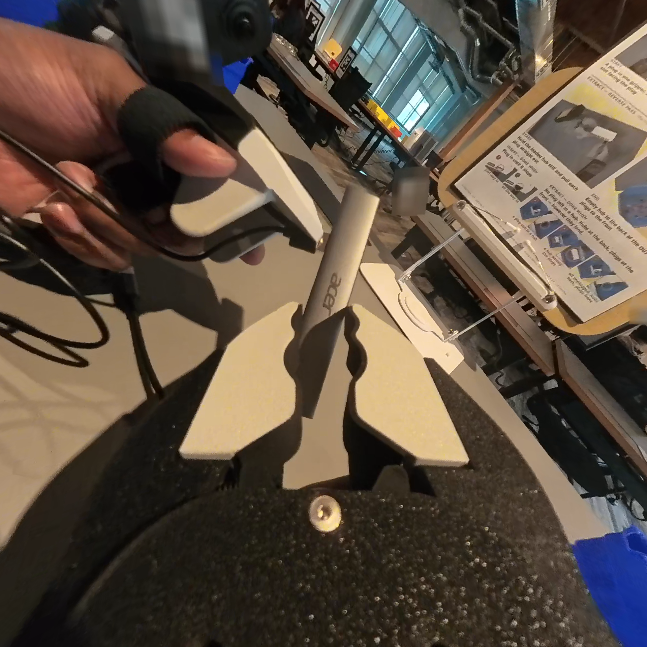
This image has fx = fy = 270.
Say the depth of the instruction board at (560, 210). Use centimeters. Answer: 38.6 centimetres.
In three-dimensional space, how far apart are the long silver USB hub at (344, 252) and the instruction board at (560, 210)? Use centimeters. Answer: 42.2 centimetres.
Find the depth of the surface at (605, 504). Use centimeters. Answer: 270.7 centimetres.
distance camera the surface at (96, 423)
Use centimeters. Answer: 14.2 centimetres.
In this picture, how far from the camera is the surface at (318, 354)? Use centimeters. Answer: 14.0 centimetres.
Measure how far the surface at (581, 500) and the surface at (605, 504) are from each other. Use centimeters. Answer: 360.3 centimetres.
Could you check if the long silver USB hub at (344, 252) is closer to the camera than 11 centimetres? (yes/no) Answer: No.
